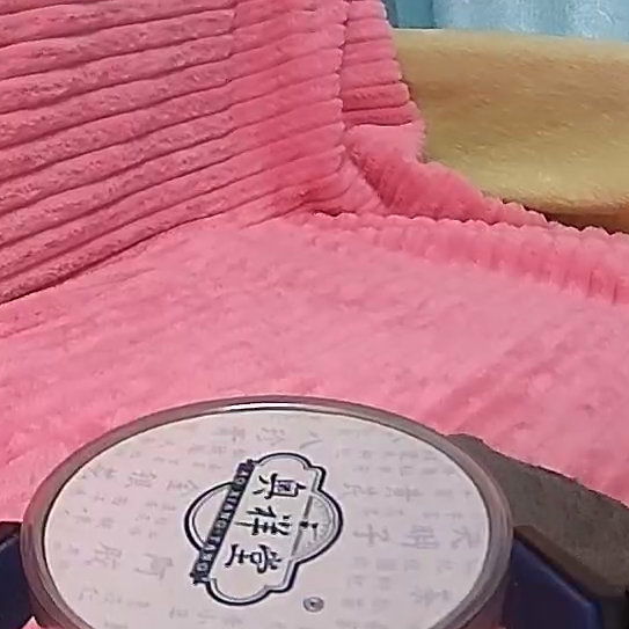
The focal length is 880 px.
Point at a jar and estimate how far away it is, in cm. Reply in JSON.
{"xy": [265, 587], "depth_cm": 12.7}
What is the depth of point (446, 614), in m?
0.12
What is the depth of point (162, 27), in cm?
53.2
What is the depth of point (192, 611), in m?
0.12
